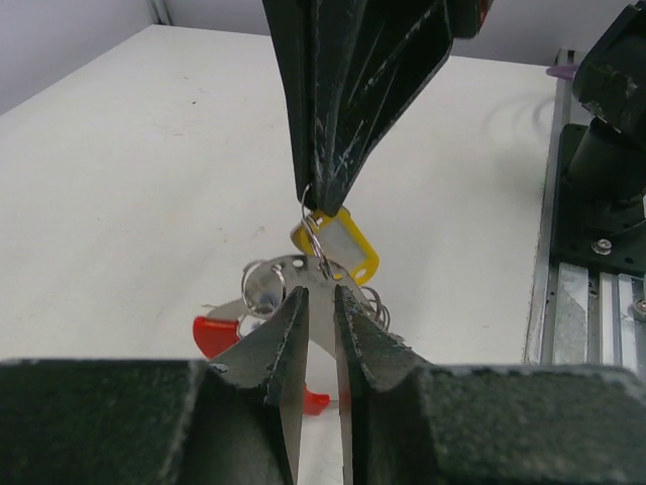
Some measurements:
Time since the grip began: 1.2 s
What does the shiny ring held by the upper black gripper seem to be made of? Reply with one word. Metal
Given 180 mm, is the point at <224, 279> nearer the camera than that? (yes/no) No.
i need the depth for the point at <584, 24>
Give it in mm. 538
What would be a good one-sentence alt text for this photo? A black robot gripper holds a bunch of metal rings with a yellow-framed tag and red pieces above a white table, seen from between another gripper's fingers.
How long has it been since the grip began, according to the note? It has been 1.2 s since the grip began.
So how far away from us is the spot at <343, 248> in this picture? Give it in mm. 162
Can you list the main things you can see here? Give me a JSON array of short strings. ["black gripper fingers in the foreground", "second black gripper", "metal rings", "yellow-framed tag", "red-and-silver objects", "white tabletop", "metal rail", "black robot part mounted on the rail"]
